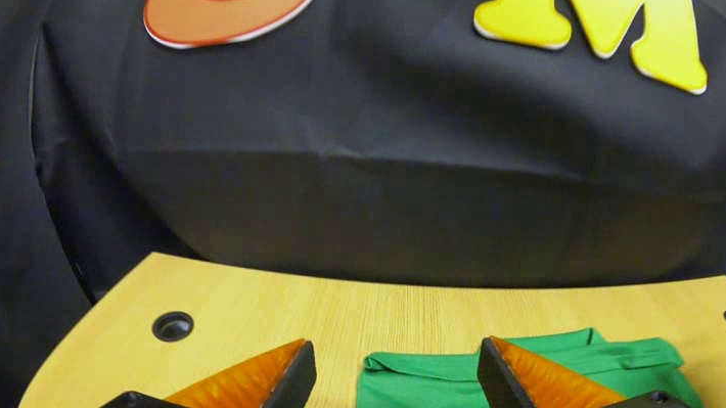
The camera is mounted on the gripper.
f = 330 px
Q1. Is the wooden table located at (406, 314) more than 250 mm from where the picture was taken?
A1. yes

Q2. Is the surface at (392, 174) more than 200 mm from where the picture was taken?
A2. yes

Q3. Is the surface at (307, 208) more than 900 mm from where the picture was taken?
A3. no

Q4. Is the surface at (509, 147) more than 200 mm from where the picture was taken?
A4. yes

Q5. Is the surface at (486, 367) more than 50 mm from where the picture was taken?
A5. yes

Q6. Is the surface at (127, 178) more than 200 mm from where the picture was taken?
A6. yes

